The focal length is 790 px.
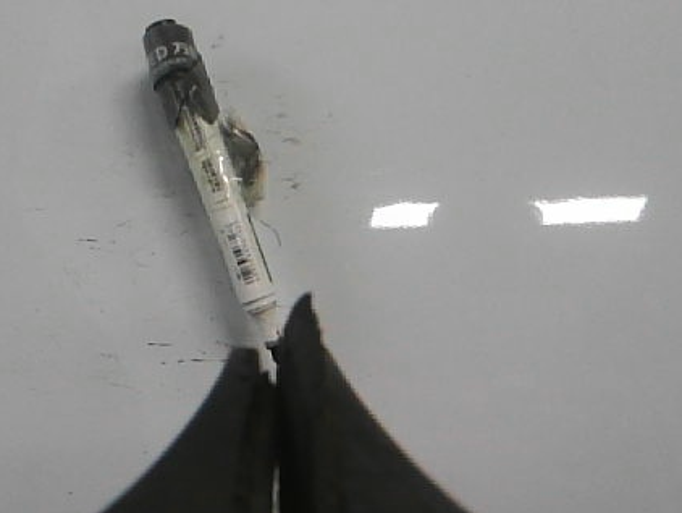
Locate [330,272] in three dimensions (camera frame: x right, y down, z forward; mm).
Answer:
(-4, 7, 322)

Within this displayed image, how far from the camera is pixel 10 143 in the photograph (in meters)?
0.317

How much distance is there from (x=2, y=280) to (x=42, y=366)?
1.52 inches

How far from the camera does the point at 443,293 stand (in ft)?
1.063

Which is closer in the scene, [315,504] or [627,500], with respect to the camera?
[315,504]

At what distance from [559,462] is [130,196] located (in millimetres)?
201

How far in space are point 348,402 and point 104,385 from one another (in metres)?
0.238

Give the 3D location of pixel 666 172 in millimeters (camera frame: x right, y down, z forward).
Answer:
(129, -34, 327)

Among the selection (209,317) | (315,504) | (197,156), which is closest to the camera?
(315,504)

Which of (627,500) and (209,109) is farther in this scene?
(627,500)

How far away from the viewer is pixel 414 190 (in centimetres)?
32.5

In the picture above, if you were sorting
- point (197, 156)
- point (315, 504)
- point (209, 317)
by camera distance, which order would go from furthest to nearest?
point (209, 317)
point (197, 156)
point (315, 504)

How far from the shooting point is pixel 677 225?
32.6cm

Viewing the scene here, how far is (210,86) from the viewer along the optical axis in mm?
301

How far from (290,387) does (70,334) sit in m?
0.234

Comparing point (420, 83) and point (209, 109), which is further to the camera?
point (420, 83)

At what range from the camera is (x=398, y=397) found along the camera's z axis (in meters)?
0.322

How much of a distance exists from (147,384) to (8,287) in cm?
6.9

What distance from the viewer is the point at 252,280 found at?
30.2 centimetres

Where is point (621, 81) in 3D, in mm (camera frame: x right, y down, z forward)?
(113, -71, 329)

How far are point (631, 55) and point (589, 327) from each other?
0.364ft

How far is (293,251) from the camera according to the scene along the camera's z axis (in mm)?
322

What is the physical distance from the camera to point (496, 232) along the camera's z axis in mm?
325
